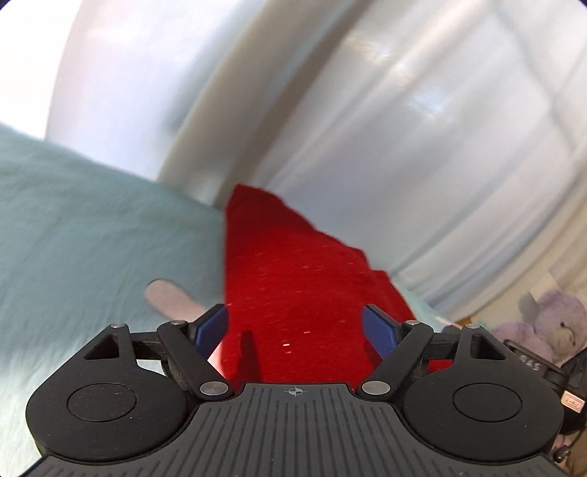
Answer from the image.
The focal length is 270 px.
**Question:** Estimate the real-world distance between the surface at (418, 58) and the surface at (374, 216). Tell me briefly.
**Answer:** I get 28.8 cm.

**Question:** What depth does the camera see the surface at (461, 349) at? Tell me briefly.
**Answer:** I'd say 7.3 cm.

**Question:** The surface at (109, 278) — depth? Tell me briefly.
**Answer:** 22.0 cm from the camera.

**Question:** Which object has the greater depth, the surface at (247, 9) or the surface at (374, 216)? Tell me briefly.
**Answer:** I think the surface at (374, 216).

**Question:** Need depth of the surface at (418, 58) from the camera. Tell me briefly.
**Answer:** I'd estimate 28.3 cm.

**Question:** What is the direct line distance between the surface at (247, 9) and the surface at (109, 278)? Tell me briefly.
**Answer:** Best guess: 33.5 cm.

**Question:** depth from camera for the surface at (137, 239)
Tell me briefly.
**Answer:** About 27.0 cm.

